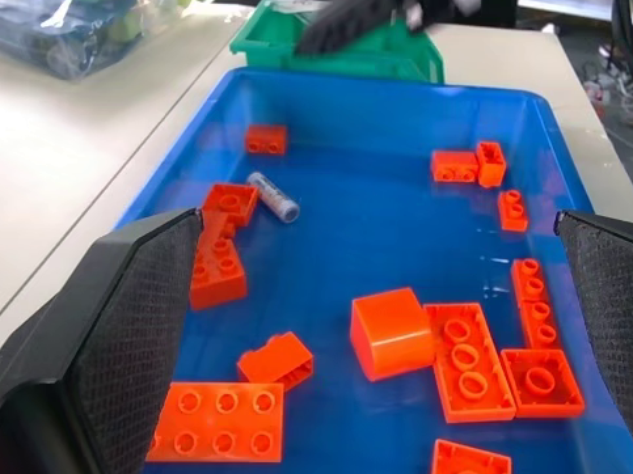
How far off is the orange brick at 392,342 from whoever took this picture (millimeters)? 226 millimeters
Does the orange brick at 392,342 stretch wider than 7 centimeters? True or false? false
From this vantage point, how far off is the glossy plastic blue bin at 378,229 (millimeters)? 323 millimeters
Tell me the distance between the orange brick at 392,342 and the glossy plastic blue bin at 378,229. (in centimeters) 10.6 centimeters
